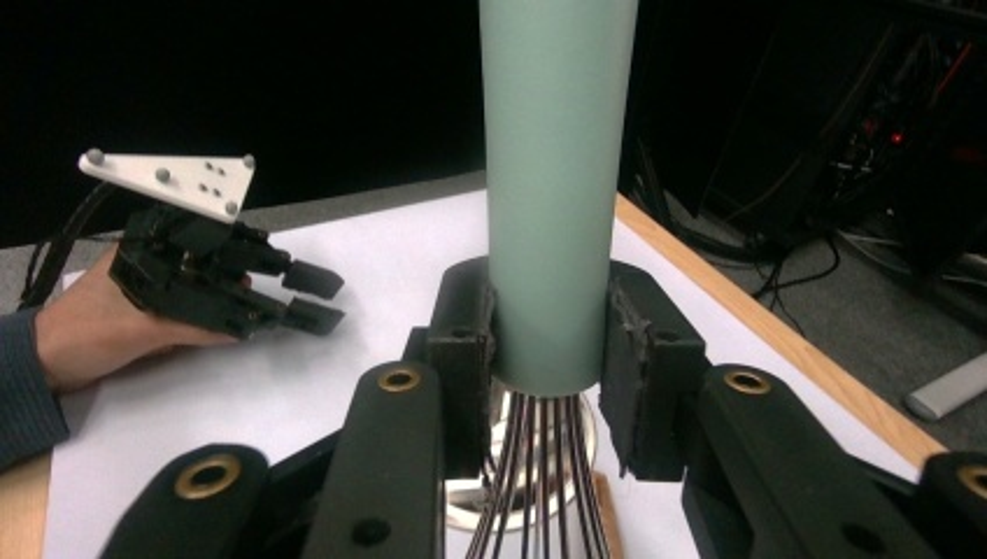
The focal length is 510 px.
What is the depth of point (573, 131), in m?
0.077
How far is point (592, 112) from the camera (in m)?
0.076
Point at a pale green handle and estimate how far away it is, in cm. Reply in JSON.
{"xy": [557, 40], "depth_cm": 7.2}
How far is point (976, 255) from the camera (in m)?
1.611
